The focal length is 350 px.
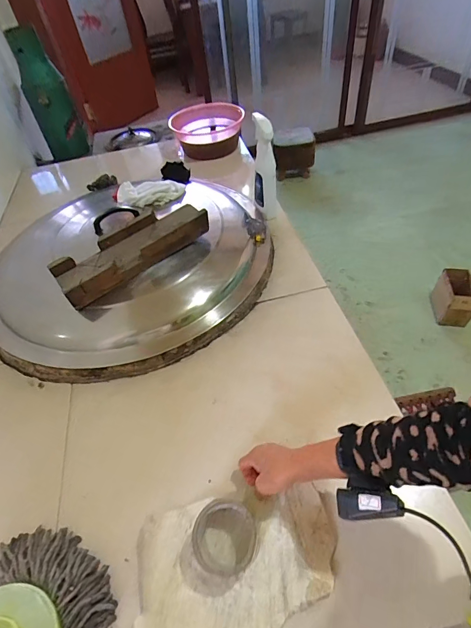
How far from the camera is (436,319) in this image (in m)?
1.475

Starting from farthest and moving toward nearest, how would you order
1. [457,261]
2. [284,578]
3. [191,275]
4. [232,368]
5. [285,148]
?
[285,148] > [457,261] > [191,275] > [232,368] > [284,578]

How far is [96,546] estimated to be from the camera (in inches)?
20.86

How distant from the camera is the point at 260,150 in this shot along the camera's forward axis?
96.1 cm

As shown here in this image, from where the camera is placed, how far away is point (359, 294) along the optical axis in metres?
1.616

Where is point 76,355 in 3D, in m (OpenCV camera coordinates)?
(-0.334, 0.088, 0.734)

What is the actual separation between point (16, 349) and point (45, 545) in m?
0.405

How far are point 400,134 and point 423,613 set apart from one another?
2.602 meters

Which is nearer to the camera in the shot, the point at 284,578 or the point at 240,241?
the point at 284,578

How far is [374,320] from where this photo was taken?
4.963ft

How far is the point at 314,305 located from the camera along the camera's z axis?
0.790 meters

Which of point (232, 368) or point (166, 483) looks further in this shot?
point (232, 368)

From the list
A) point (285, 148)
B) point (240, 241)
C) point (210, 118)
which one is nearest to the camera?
point (240, 241)

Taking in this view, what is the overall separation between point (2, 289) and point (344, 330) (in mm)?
831

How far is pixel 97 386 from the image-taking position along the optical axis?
719 mm

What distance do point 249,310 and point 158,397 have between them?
0.279 m

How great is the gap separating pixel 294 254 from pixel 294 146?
1.550 metres

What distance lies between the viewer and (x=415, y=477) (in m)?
0.369

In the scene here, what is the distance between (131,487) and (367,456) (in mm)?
402

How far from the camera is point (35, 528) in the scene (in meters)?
0.553

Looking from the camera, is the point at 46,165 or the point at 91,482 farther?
the point at 46,165

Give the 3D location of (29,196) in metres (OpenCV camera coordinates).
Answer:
(-0.874, -0.500, 1.477)

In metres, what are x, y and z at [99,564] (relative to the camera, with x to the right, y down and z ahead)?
(-0.196, 0.362, 0.505)
